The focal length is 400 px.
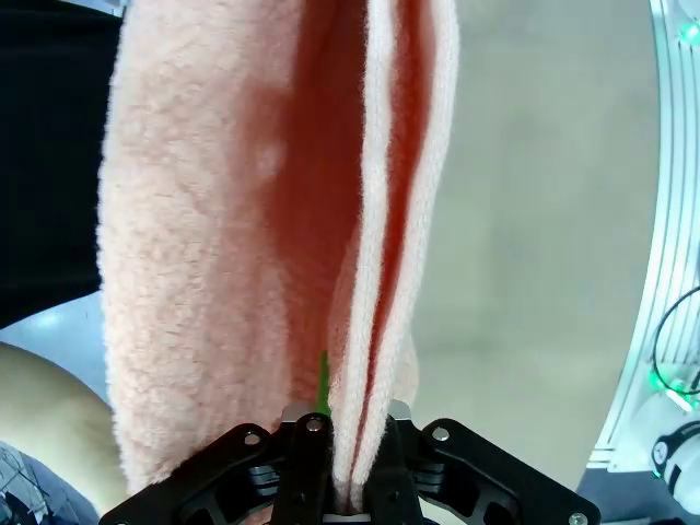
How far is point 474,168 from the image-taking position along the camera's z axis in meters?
0.448

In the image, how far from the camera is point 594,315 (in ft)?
1.458

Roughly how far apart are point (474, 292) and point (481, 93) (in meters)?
0.245

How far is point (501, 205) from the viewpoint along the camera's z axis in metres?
0.448

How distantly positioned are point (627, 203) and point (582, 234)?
7.7 cm

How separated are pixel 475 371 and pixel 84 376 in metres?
2.219

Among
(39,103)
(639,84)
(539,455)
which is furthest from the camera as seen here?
(539,455)

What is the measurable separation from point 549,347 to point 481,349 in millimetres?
92

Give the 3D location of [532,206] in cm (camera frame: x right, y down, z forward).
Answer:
(22.0, -7.5, 44.0)

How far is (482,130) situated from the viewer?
437mm

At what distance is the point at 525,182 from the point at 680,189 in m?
0.369

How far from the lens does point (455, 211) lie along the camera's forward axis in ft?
1.515

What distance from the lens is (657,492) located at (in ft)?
4.631

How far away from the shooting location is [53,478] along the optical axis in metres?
2.173

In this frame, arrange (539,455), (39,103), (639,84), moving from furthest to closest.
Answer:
(539,455)
(639,84)
(39,103)

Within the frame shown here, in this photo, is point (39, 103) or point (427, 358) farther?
point (427, 358)

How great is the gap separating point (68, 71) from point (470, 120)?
0.457m

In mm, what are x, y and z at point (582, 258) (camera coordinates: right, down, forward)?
(290, -12, 437)

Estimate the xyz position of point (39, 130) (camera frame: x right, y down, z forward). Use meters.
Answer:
(-0.302, -0.135, 0.286)

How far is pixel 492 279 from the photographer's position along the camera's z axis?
466 mm

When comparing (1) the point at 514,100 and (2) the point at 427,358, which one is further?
(2) the point at 427,358

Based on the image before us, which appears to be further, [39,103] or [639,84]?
[639,84]

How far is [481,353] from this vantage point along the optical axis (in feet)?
1.593
